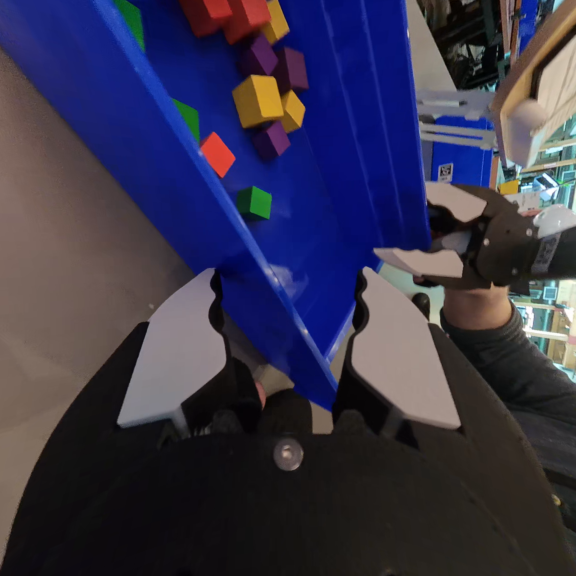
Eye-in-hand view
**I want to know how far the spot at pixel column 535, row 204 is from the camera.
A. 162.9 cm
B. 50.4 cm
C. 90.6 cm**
A

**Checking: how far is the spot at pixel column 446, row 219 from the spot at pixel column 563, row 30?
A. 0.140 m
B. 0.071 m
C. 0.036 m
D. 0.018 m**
A

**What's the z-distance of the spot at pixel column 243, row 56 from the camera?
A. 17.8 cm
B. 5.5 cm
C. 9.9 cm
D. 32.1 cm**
A

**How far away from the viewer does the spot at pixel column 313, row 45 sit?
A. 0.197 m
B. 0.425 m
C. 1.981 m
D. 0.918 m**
A

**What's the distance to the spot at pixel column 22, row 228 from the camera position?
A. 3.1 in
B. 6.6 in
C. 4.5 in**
C

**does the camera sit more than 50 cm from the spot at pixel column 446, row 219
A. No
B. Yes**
A

